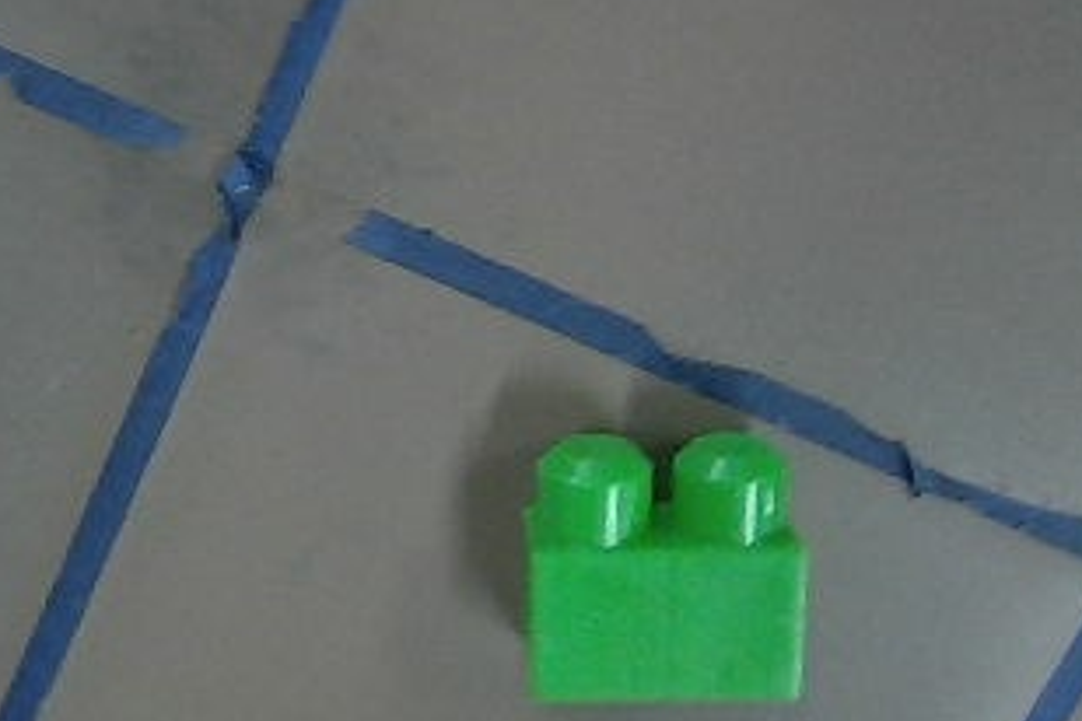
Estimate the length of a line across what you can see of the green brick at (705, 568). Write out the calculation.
True size ≈ 6.3 cm
Edges: (530, 568), (807, 568)
Size in the image = 807 − 530 = 277 px
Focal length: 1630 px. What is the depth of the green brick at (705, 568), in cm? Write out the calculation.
Depth = focal length × true size ÷ size in the image = 1630 × 6.3 ÷ 277 = 37.1 cm
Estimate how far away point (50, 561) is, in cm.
41.3
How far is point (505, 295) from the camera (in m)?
0.389
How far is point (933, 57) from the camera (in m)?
0.371
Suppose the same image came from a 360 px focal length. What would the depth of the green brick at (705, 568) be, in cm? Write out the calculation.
Depth = focal length × true size ÷ size in the image = 360 × 6.3 ÷ 277 = 8.2 cm
